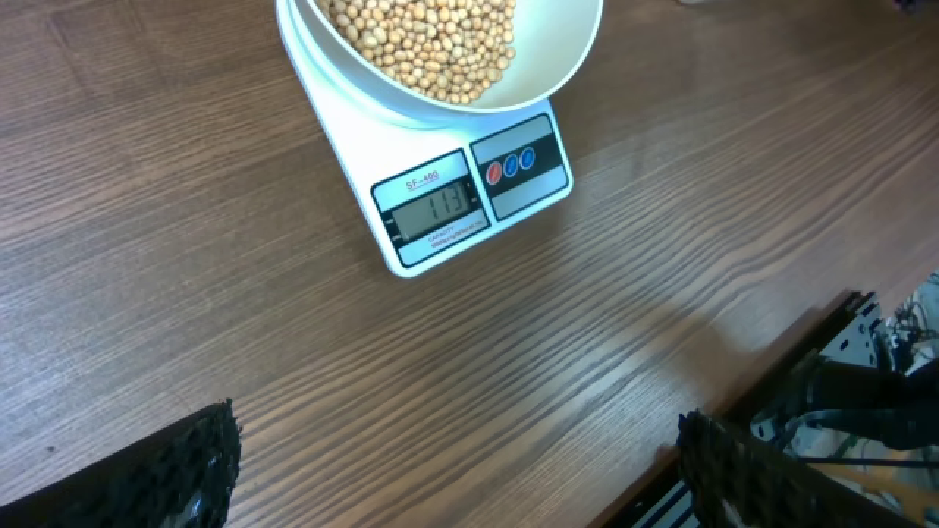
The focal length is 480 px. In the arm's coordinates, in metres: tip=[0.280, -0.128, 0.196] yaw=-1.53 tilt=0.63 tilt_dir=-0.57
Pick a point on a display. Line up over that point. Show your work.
Display: pixel (442, 206)
Going straight down, the gripper lands at: (335, 334)
Error right in the picture ≈ 0.062 m
Error up in the picture ≈ 0.080 m
Picture right, in the arm's axes = (cos(yaw), sin(yaw)) = (cos(-1.53), sin(-1.53)) = (0.041, -0.999)
Picture up, in the arm's axes = (-sin(yaw), cos(yaw)) = (0.999, 0.041)
Move = error right × picture right + error up × picture up = 0.062 × (0.041, -0.999) + 0.080 × (0.999, 0.041) = (0.082, -0.059) m
Target = tip + move = (0.280, -0.128) + (0.082, -0.059) = (0.362, -0.187) m
Distance to move = √(0.082² + (-0.059)²) = 0.101 m
Lined up already (within 0.02 m)? 0.101 ≥ 0.02, so no
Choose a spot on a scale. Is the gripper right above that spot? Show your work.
Scale: pixel (455, 178)
Going straight down, the gripper lands at: (335, 334)
Error right in the picture ≈ 0.070 m
Error up in the picture ≈ 0.098 m
Picture right, in the arm's axes = (cos(yaw), sin(yaw)) = (cos(-1.53), sin(-1.53)) = (0.041, -0.999)
Picture up, in the arm's axes = (-sin(yaw), cos(yaw)) = (0.999, 0.041)
Move = error right × picture right + error up × picture up = 0.070 × (0.041, -0.999) + 0.098 × (0.999, 0.041) = (0.101, -0.066) m
Target = tip + move = (0.280, -0.128) + (0.101, -0.066) = (0.381, -0.194) m
Distance to move = √(0.101² + (-0.066)²) = 0.121 m
Lined up (within 0.02 m)? 0.121 ≥ 0.02, so no
